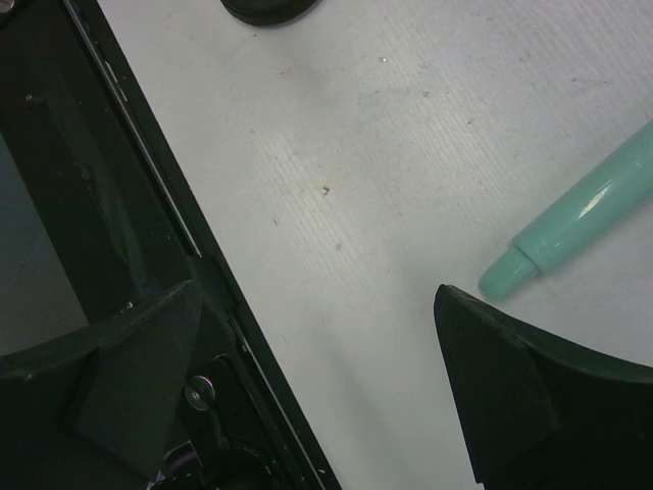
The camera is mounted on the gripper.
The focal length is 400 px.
The distance from the camera to point [56, 260] exceeds that to point [636, 350] by 15 cm.
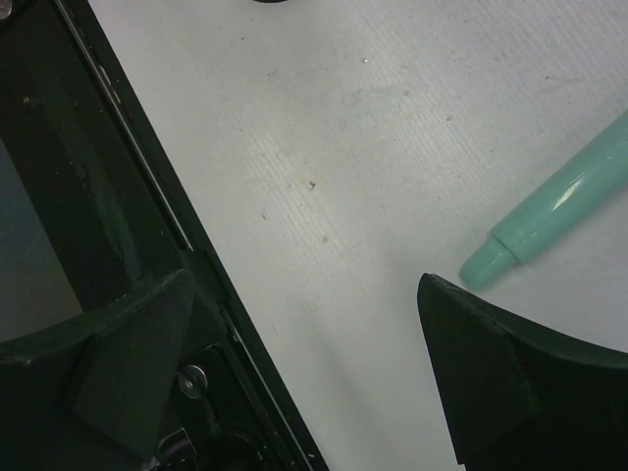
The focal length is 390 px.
The distance from the camera to point [67, 78] exceeds that to point [494, 89] by 12 cm.
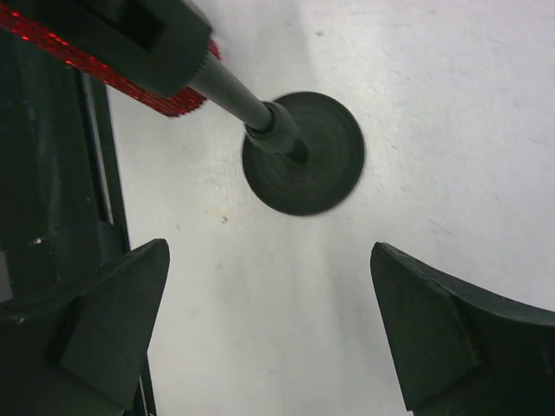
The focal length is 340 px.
The distance from the camera to point [38, 86] exceeds that to point [422, 280] by 27 cm.
